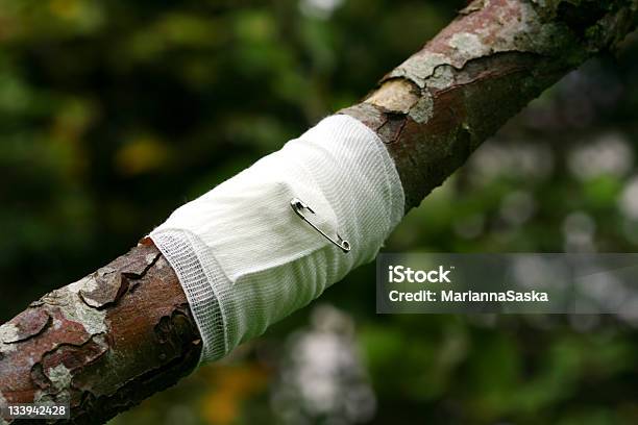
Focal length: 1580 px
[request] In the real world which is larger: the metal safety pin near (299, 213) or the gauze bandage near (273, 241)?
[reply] the gauze bandage
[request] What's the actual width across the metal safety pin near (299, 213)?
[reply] around 6 mm
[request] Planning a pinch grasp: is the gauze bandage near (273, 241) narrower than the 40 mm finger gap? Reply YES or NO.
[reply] NO
